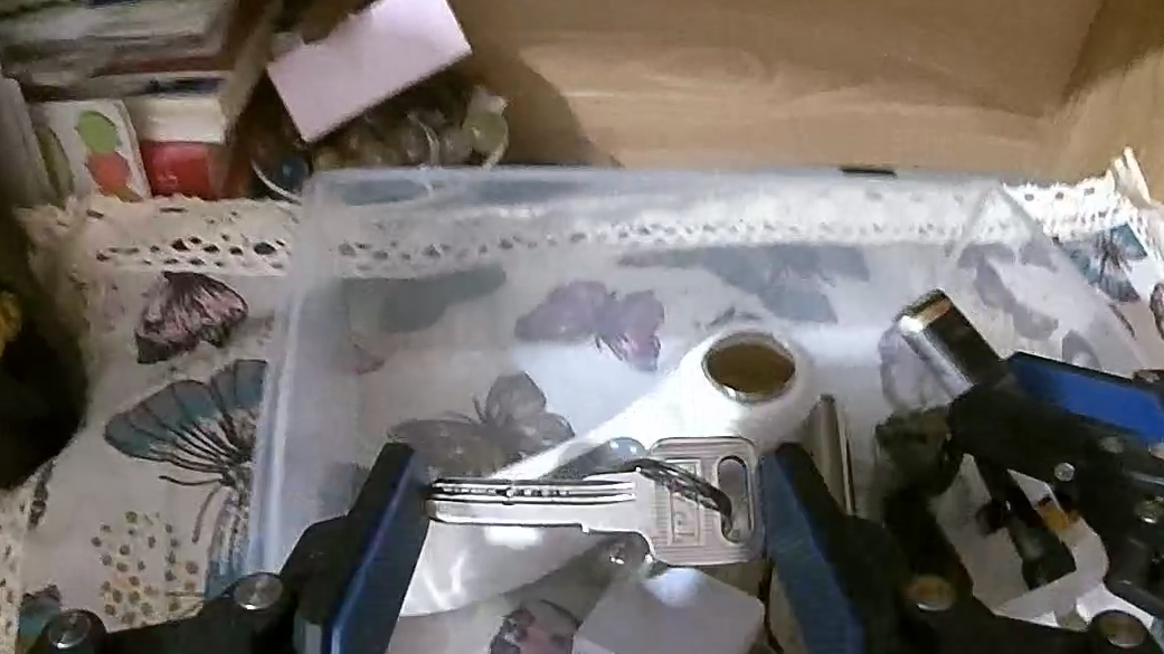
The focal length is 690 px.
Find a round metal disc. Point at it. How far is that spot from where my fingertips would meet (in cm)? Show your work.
Where the fingertips would meet: pixel (595, 463), depth ≈ 13.1 cm
Round metal disc: pixel (748, 368), depth ≈ 20.3 cm
Forward = object depth - fingertip depth = 20.3 - 13.1 = 7.2 cm
Right of the fingertips ≈ 4.6 cm
Down from the fingertips ≈ -1.0 cm
Straight-line distance = √(forward² + right² + down²) = √(7.2² + 4.6² + (-1.0)²) = 8.6 cm
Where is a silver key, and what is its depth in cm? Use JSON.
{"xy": [650, 502], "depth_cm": 11.8}
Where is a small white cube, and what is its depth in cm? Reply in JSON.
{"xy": [664, 641], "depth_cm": 13.7}
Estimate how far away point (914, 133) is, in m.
0.414
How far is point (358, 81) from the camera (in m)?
0.235
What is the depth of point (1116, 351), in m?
0.187
